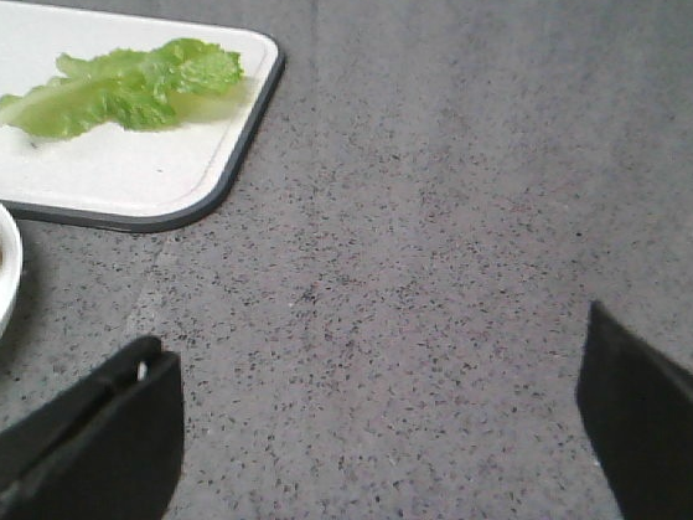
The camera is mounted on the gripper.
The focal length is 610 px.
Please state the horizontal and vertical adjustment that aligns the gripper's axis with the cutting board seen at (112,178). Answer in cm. You'd move 15.6cm left and 4.1cm down.
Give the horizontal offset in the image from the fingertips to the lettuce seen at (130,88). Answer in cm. About 16.3cm left, I think.
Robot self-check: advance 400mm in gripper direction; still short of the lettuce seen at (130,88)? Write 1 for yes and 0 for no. 0
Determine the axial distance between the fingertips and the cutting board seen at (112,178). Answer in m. 0.250m from the fingertips.
